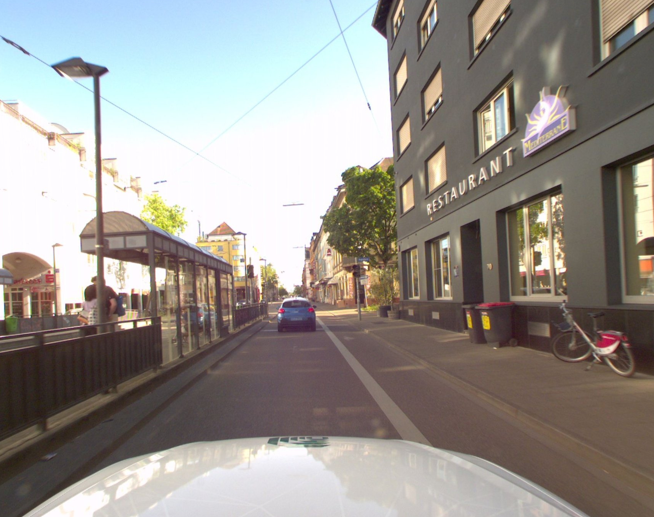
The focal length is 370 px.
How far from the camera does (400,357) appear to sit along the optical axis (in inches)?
347

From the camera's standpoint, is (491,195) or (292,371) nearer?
(292,371)

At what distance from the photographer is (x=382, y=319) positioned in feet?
62.5

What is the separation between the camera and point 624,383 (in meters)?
5.40

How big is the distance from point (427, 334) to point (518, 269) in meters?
3.38

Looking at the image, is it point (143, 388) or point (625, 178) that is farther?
point (625, 178)

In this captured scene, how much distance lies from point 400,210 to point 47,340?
55.4 feet

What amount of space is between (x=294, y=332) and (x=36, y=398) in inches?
481

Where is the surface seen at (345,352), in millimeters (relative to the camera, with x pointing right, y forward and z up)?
(468, 9687, -2449)

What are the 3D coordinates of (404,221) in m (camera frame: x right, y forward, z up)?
(3.60, 18.27, 1.67)

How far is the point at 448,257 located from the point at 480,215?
296 cm

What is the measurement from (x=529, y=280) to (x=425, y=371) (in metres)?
3.91

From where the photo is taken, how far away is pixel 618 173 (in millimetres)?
6960

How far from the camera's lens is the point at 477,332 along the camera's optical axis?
9.88m

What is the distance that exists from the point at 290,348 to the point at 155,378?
17.1 ft

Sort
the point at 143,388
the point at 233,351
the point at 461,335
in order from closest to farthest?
the point at 143,388 → the point at 233,351 → the point at 461,335

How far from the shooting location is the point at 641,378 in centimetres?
562

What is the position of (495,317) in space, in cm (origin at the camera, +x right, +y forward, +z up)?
(395, 911, -139)

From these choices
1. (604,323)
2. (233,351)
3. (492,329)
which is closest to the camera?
(604,323)

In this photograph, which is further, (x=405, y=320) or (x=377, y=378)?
(x=405, y=320)

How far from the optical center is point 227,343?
1109 cm

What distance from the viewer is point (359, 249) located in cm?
3301

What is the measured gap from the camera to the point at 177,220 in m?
42.5
